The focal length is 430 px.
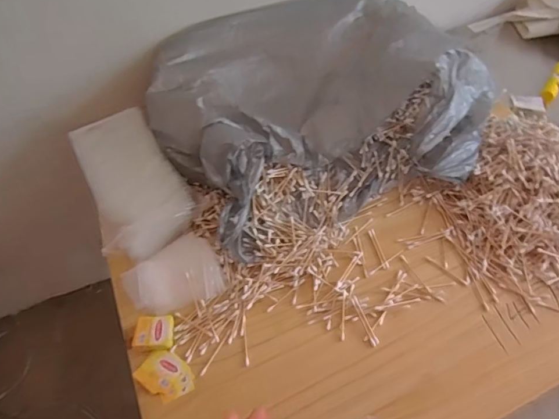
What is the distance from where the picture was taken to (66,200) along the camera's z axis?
4.244 feet

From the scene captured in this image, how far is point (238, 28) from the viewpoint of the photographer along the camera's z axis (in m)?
0.781

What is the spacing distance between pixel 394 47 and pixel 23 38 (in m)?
1.015

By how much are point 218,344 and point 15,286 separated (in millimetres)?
873

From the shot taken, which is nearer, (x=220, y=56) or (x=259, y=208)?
(x=259, y=208)

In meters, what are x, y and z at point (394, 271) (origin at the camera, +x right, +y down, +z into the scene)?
(0.172, 0.092, 0.616)

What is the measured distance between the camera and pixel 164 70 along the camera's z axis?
745mm

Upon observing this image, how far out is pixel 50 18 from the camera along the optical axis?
1.252m

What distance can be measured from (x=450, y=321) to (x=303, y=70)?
0.502 m

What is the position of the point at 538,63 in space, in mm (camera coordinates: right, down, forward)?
(607, -342, 959)

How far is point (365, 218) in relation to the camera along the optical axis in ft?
2.213

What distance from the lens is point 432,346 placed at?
1.820 ft

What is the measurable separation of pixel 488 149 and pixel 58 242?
1159 millimetres

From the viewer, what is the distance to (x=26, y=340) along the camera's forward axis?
109.8 centimetres

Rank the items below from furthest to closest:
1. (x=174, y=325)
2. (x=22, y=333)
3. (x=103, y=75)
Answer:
(x=103, y=75) > (x=22, y=333) > (x=174, y=325)

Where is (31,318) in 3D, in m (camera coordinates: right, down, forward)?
(-0.619, 0.275, 1.117)

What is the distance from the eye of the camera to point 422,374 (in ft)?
1.771

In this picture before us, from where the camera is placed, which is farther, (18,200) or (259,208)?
(18,200)

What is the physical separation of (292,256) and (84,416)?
0.697 meters

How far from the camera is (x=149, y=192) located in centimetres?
65.9

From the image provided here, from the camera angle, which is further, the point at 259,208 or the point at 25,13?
the point at 25,13

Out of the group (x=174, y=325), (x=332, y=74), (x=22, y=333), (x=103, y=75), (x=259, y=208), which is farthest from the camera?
(x=103, y=75)

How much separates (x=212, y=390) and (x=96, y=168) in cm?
37.1
